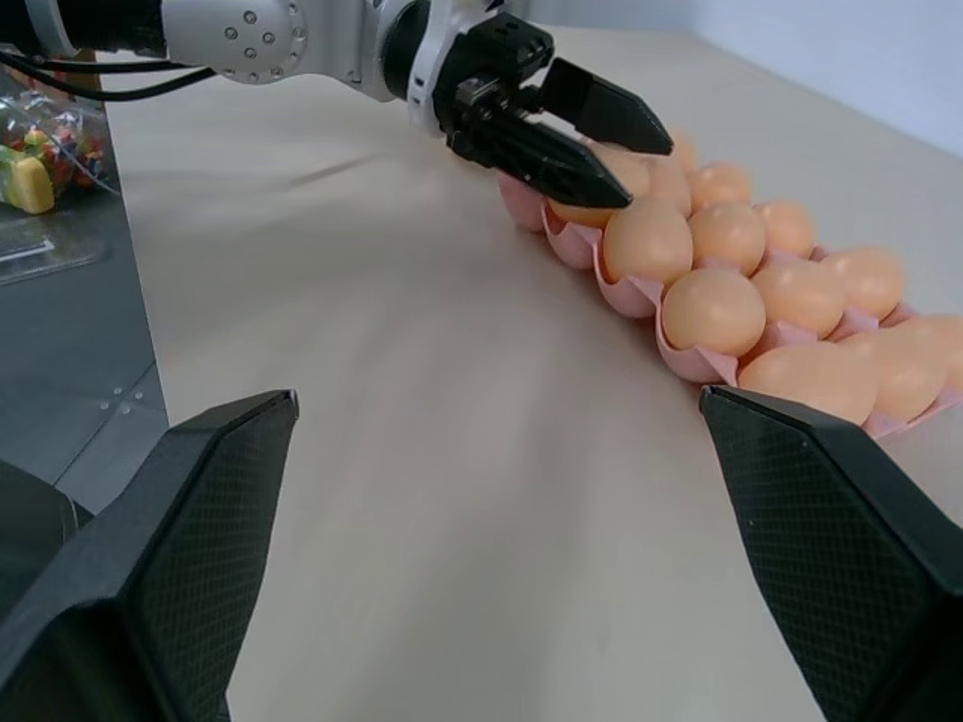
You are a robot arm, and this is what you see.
How wide is the egg at pixel (713, 312) where the fingers would close on it in inches?
1.5 inches
